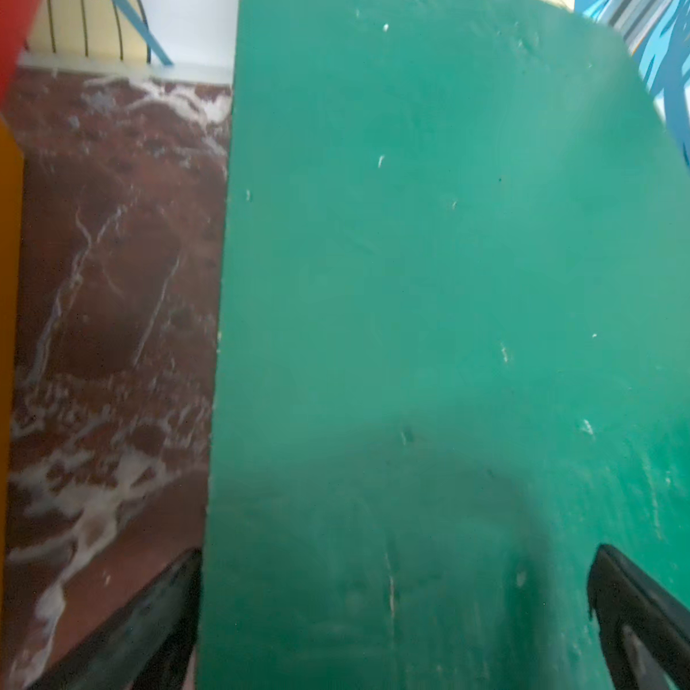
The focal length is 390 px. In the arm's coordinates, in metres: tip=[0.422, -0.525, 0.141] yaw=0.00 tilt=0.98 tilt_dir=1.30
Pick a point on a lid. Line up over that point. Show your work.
Lid: pixel (445, 269)
Spot straight below the gripper: (399, 562)
Error right in the image ≈ 0.017 m
Error up in the image ≈ 0.086 m
Image right, in the arm's axes = (cos(yaw), sin(yaw)) = (cos(0.00), sin(0.00)) = (1.000, 0.000)
Image up, in the arm's axes = (-sin(yaw), cos(yaw)) = (0.000, 1.000)
Move = error right × image right + error up × image up = 0.017 × (1.000, 0.000) + 0.086 × (0.000, 1.000) = (0.017, 0.086) m
Goal = tip + move = (0.422, -0.525) + (0.017, 0.086) = (0.439, -0.439) m
Length of the move = √(0.017² + 0.086²) = 0.088 m
Lined up to begin with (within 0.02 m)? 0.088 ≥ 0.02, so no
